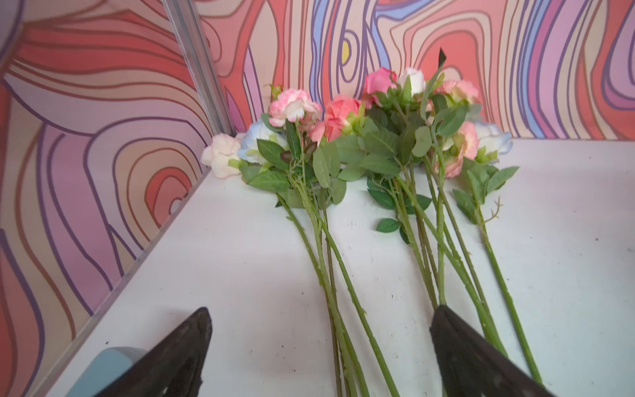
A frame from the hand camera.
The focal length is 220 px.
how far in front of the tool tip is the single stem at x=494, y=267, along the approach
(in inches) Still 4.5 in.
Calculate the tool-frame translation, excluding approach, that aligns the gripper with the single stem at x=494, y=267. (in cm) Move the gripper 18.6 cm right and 8.1 cm down.
